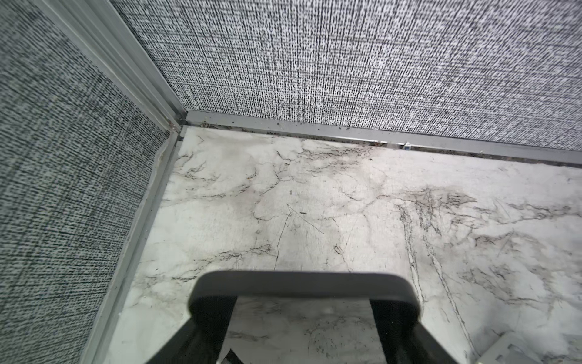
The depth of the point at x=295, y=261 is 256 millimetres.
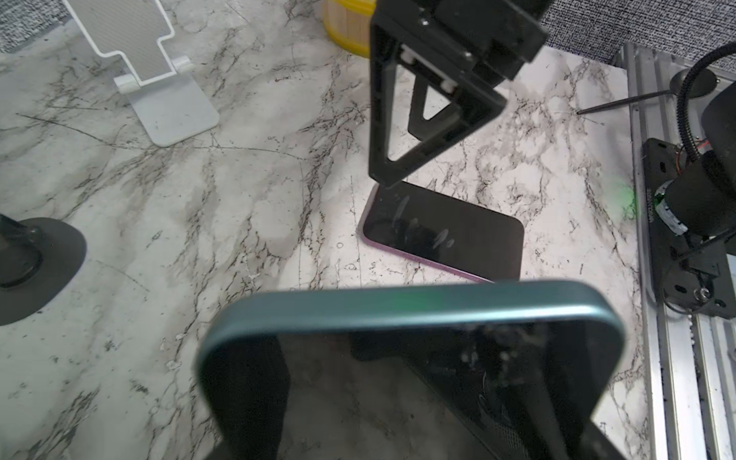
The depth of the point at x=193, y=400 is 257 millimetres.
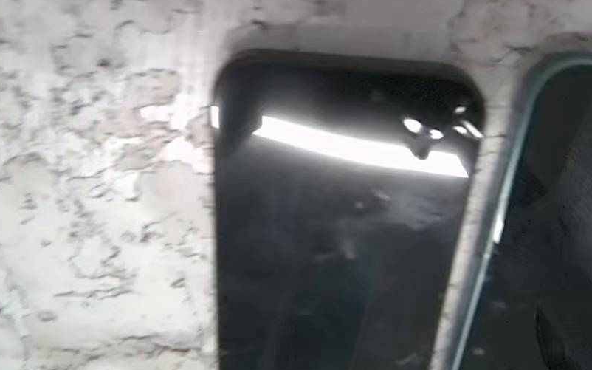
The depth of the point at x=269, y=37 is 128 millimetres.
